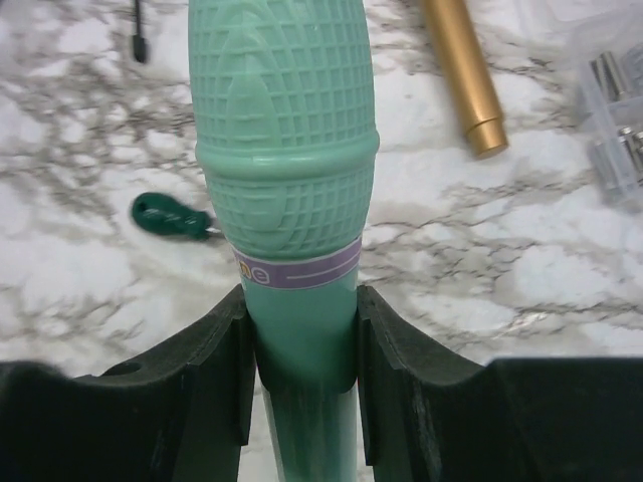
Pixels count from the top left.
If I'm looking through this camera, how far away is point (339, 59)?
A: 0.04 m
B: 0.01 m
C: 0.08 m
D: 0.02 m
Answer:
C
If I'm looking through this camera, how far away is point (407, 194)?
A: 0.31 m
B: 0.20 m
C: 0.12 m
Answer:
A
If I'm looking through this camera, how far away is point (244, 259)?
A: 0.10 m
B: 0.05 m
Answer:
A
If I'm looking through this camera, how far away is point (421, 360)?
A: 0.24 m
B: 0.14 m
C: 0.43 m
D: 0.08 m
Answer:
D
